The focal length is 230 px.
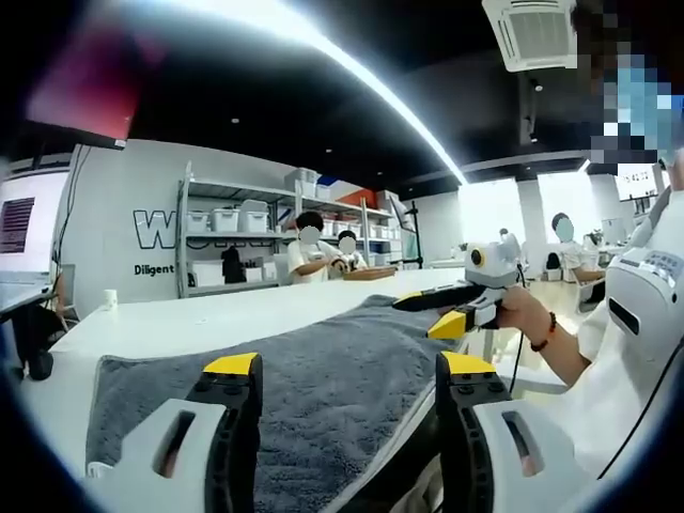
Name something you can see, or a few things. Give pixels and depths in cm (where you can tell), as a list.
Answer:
- white cup [109, 299]
- grey towel [310, 353]: 31.4 cm
- white table [214, 321]: 52.7 cm

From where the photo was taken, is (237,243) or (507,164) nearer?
(237,243)

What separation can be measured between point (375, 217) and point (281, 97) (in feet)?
10.373

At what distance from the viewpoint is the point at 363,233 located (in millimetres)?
4042

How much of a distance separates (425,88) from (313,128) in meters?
1.595

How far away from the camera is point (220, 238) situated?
7.969ft

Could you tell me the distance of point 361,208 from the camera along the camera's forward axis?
4007 mm

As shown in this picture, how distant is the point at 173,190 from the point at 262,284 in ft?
5.499

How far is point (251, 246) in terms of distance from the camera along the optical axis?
3.027 metres

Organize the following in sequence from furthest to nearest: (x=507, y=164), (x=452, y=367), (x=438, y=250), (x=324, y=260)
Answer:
(x=438, y=250), (x=507, y=164), (x=324, y=260), (x=452, y=367)

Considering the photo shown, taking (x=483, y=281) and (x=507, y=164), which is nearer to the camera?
(x=483, y=281)

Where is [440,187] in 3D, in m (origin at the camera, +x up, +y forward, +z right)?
(1.784, 5.378, 2.496)

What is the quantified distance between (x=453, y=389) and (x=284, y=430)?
155 mm

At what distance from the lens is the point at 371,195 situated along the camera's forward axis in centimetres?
515.9

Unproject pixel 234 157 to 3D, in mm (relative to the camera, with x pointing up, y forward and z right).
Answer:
(1446, 2827, -1640)

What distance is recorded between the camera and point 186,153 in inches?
87.42

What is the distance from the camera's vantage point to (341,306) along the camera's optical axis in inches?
27.43

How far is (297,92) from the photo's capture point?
1981 millimetres
